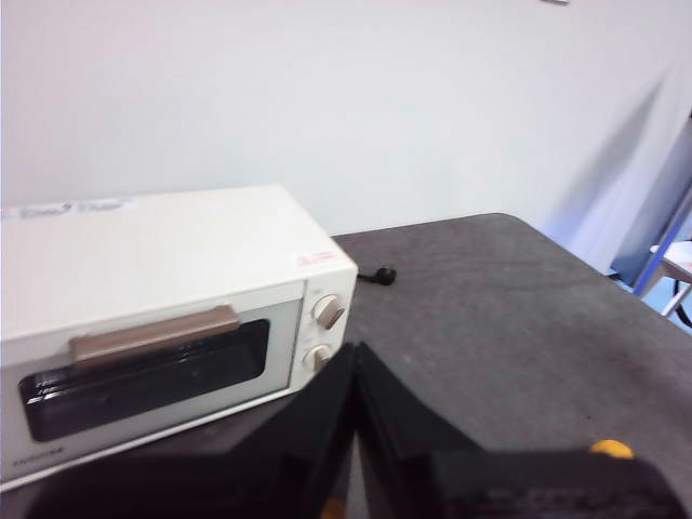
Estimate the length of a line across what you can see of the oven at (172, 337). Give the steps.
Physical span ~ 26.3 cm
Endpoints: (149, 197), (187, 427)
Apparent span = sqrt((187 - 149)**2 + (427 - 197)**2) = 233 px
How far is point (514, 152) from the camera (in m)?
1.138
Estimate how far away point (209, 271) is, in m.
0.478
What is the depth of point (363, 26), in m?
0.772
